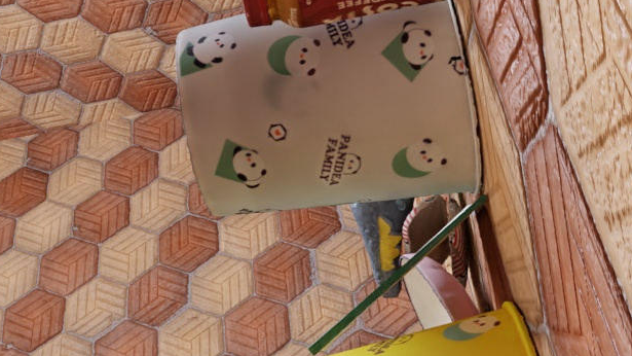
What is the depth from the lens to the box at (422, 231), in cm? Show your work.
Edge pixels: (459, 201), (459, 282)
Real size parallel to the image plane: about 9.6 cm
Apparent size = 282 - 201 = 81 px
Focal length: about 940 px
Depth = focal length * real size / apparent size = 940 * 9.6 / 81 = 111.4 cm
